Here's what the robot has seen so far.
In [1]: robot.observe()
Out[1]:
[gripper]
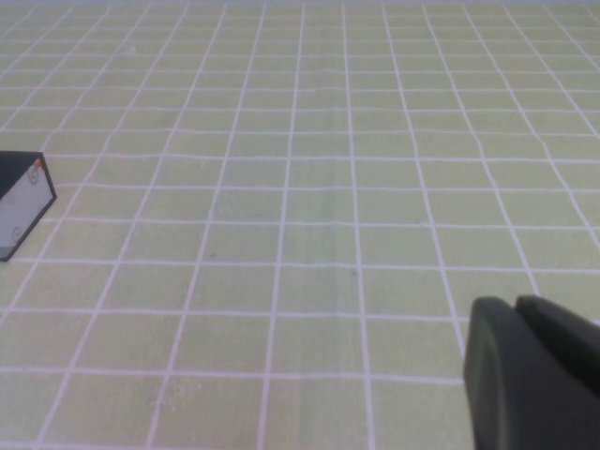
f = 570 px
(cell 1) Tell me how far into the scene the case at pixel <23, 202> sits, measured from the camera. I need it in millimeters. The case at pixel <23, 202> sits 354mm from the camera.
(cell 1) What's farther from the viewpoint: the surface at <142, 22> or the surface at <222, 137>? Between the surface at <222, 137> and the surface at <142, 22>, the one that lies farther from the camera is the surface at <142, 22>.
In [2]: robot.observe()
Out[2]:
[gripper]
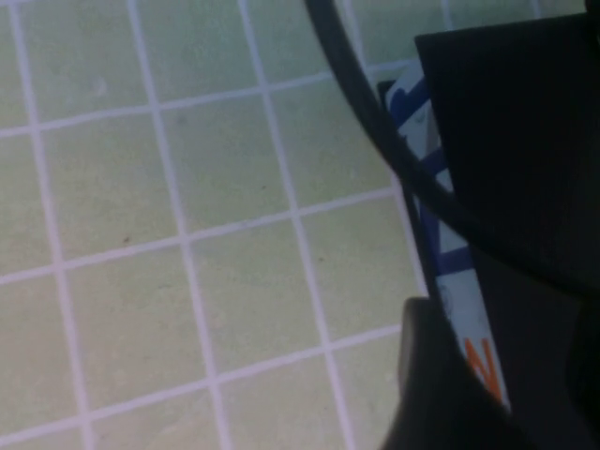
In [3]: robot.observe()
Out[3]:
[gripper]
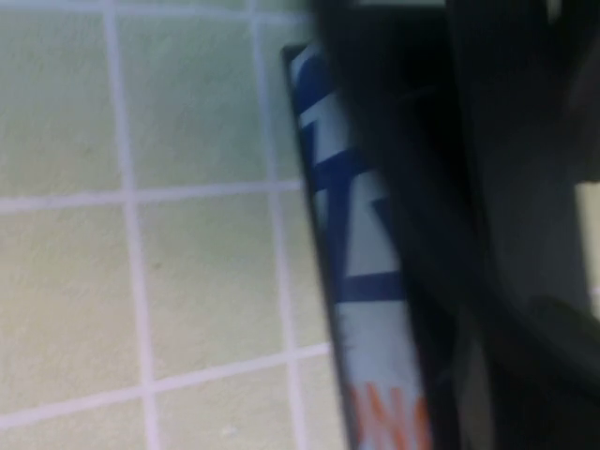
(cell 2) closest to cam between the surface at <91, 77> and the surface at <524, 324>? Looking at the surface at <91, 77> and the surface at <524, 324>, what sits nearer the lens is the surface at <524, 324>.
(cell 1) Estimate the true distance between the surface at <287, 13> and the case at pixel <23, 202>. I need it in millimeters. distance from the surface at <287, 13> to the case at pixel <23, 202> is roughly 413mm
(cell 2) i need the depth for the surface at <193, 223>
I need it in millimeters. Along the camera's viewing axis, the surface at <193, 223> is 197mm out.
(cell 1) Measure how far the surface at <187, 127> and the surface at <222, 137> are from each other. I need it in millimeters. The real-world distance between the surface at <187, 127> and the surface at <222, 137> is approximately 34mm.
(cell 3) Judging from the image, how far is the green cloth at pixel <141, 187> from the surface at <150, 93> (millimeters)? In the real scene, the green cloth at pixel <141, 187> and the surface at <150, 93> are separated by 25mm, point to point.
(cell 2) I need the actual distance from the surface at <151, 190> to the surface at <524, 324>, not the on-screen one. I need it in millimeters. The distance separating the surface at <151, 190> and the surface at <524, 324> is roughly 128mm.
